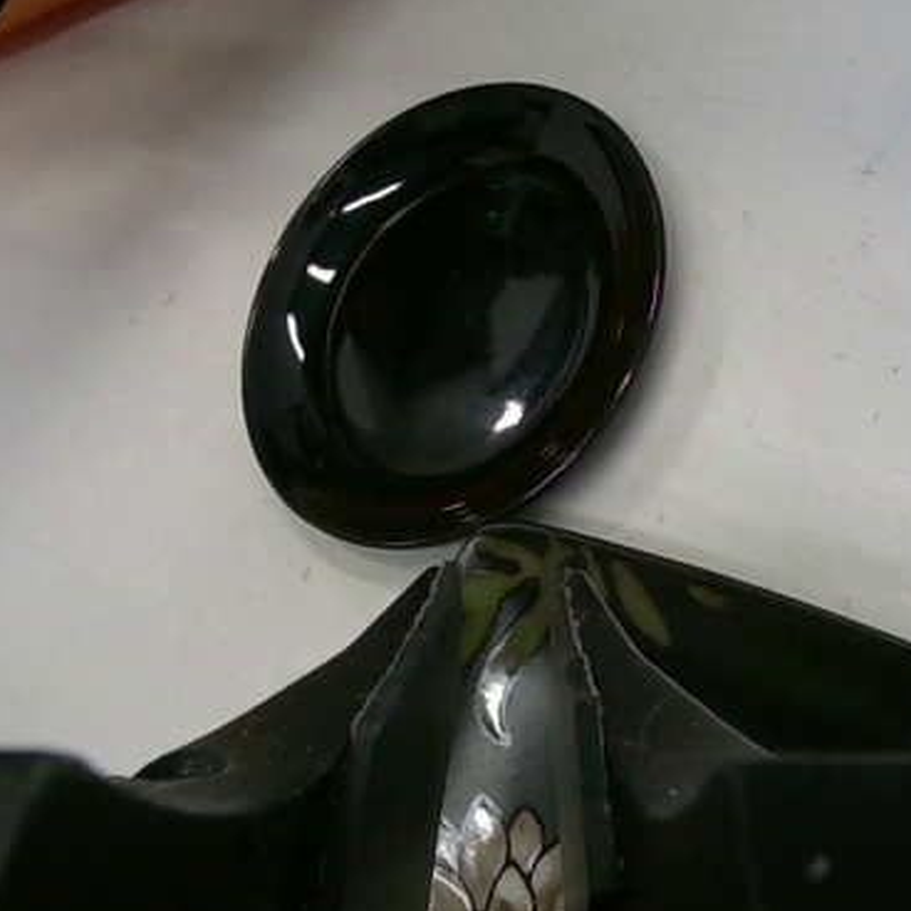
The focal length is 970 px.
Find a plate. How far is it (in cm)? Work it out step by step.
Position in the image: (459, 300)
Edges: (287, 501), (618, 129)
Apparent size = √((618 - 287)² + (501 - 129)²) = 498 px
Real size ≈ 14.8 cm
Distance = focal length · real size / apparent size = 970 · 14.8 / 498 = 28.8 cm
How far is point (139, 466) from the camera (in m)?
0.365
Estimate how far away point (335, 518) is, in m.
0.288
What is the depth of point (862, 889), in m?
0.031
